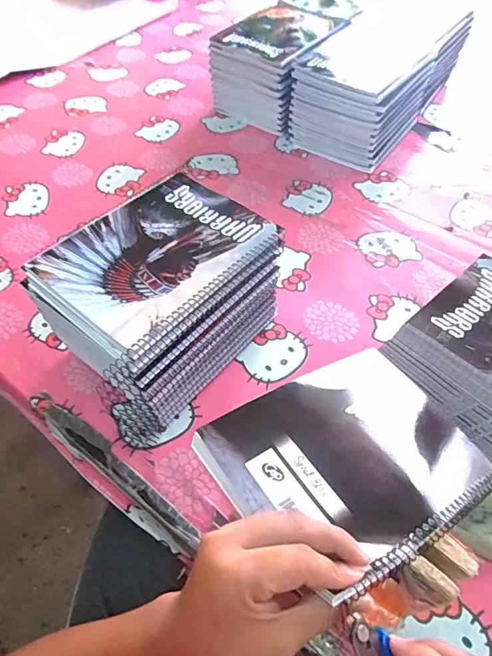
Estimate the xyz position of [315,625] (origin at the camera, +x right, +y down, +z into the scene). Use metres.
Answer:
(0.037, 0.159, 0.226)

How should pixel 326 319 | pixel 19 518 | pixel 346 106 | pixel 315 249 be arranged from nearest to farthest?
pixel 326 319 < pixel 315 249 < pixel 346 106 < pixel 19 518

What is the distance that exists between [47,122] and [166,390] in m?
0.659

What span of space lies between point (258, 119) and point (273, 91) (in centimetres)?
6.7

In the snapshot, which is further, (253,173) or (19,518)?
(19,518)

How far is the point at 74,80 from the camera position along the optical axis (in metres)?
0.928

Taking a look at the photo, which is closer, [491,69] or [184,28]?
[491,69]

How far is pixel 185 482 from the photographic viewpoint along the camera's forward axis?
0.415 m

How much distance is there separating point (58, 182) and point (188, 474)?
0.532 m

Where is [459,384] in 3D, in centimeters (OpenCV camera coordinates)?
(20.5, 5.5, 42.4)

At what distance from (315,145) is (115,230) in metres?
0.471

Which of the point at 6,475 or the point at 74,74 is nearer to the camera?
the point at 74,74

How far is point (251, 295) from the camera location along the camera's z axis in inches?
17.53

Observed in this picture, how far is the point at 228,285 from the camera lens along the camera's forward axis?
40.0 cm

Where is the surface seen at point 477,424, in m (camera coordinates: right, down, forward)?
(0.224, 0.094, 0.426)

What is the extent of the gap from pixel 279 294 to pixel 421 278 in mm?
193

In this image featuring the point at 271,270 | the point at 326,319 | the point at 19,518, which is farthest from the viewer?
the point at 19,518

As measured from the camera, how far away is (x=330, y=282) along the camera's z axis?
58.8 centimetres

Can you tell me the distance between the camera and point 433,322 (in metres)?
0.435

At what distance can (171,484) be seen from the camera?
1.357ft

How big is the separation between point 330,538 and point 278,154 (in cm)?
68.4

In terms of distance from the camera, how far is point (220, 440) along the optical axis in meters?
0.314

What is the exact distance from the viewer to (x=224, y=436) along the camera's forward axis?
12.48 inches
